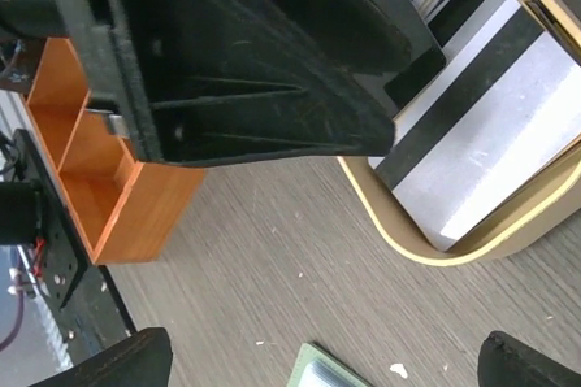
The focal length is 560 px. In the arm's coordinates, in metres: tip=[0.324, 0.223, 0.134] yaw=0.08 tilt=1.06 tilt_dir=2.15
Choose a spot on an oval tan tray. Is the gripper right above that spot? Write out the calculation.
Oval tan tray: pixel (569, 182)
Going straight down, the gripper lands at: (508, 316)
Error right in the image: about 0.039 m
Error up in the image: about 0.049 m
Image right, in the arm's axes = (cos(yaw), sin(yaw)) = (cos(0.08), sin(0.08)) = (0.997, 0.080)
Image up, in the arm's axes = (-sin(yaw), cos(yaw)) = (-0.080, 0.997)
Move = error right * image right + error up * image up = 0.039 * (0.997, 0.080) + 0.049 * (-0.080, 0.997) = (0.035, 0.052) m
Goal = tip + move = (0.324, 0.223) + (0.035, 0.052) = (0.359, 0.275) m
Distance to move = sqrt(0.035^2 + 0.052^2) = 0.063 m
Lined up (within 0.02 m)? 0.063 >= 0.02, so no
